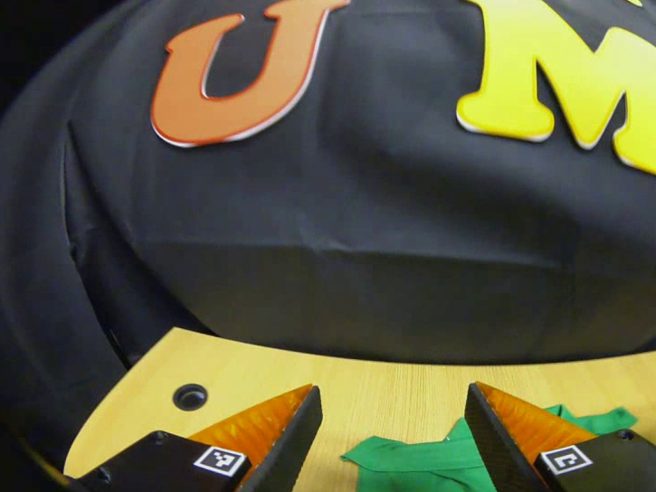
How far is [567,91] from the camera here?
0.660ft

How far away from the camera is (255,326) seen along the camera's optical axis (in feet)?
1.325

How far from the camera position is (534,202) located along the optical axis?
25.4cm

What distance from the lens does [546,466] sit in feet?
0.129

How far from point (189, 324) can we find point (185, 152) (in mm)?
310

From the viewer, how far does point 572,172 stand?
0.230 m

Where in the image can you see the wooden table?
(384, 389)

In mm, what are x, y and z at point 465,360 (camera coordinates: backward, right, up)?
(-340, 186, -182)

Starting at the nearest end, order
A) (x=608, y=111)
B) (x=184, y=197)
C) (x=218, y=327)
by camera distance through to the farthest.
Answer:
(x=608, y=111) → (x=184, y=197) → (x=218, y=327)

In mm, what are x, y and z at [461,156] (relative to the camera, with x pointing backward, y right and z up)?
(-268, 134, 112)

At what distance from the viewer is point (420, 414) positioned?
26.0 cm

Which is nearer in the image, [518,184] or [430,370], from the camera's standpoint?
[518,184]

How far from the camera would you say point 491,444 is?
7.4 centimetres

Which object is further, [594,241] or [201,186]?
[201,186]

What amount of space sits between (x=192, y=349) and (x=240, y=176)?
0.991 ft

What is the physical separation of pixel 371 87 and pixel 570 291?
1.221 ft

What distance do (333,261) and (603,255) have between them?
0.346 metres

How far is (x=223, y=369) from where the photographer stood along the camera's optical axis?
36.0 centimetres
